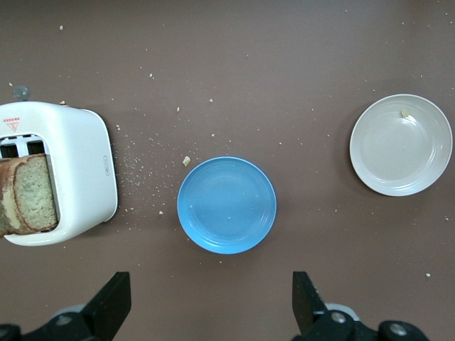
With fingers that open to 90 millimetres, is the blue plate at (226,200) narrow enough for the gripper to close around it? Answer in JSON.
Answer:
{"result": false}
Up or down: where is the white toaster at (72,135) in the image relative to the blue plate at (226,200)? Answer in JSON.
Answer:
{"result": "up"}
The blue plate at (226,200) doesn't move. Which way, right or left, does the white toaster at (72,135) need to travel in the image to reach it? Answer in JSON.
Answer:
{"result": "right"}
